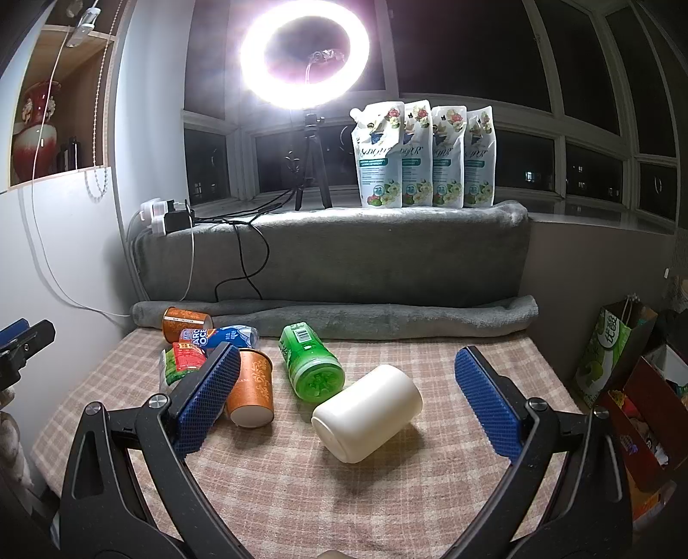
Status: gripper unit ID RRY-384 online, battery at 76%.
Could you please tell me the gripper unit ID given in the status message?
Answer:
The gripper unit ID is RRY-384.
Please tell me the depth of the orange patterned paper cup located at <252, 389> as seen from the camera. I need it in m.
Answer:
0.267 m.
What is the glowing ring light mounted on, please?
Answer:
A black tripod
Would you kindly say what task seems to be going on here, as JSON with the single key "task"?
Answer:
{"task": "using a gripper to pick up or sort containers on a cloth-covered surface"}
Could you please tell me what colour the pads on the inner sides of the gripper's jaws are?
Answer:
Blue
